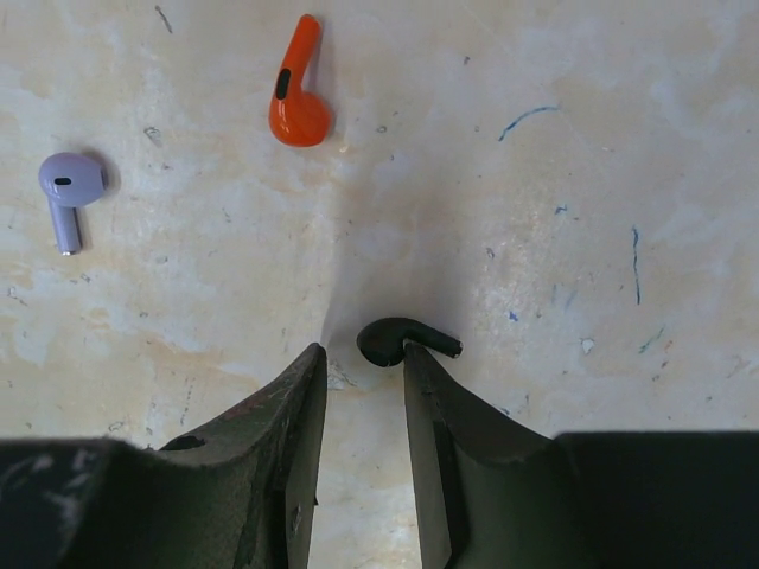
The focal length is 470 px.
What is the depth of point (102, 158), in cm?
14.0
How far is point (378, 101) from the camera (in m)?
0.129
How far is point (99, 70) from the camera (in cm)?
13.2
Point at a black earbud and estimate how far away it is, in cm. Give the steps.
Position in the image: (381, 340)
Opposite edges: (359, 346), (445, 334)
Size in the image = √((445 - 359)² + (346 - 334)²) = 87 px
Physical size ≈ 2.8 cm
Depth = focal length × physical size / size in the image = 470 × 2.8 / 87 = 15.1 cm
